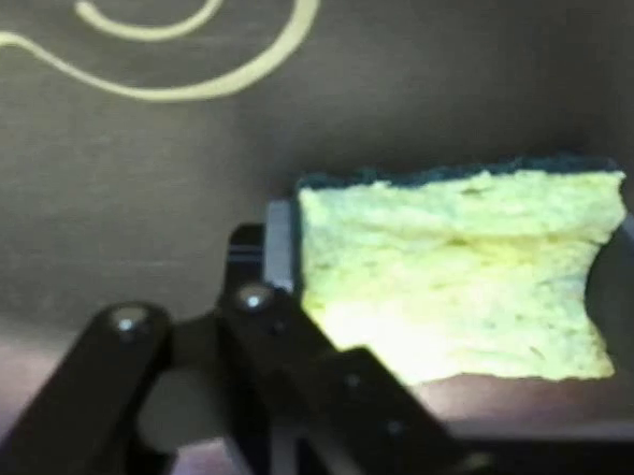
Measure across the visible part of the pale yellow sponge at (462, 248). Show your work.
True size: about 4.1 cm
Edges: (460, 177), (468, 374)
Apparent size = sqrt((468 - 460)^2 + (374 - 177)^2) = 197 px
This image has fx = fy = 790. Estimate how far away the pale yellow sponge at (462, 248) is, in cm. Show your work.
Depth = focal length * true size / apparent size = 790 * 4.1 / 197 = 16.4 cm
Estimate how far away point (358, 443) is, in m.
0.086
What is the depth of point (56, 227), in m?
0.176
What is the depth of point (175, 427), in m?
0.114
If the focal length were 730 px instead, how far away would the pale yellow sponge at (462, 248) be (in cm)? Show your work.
Depth = focal length * true size / apparent size = 730 * 4.1 / 197 = 15.2 cm
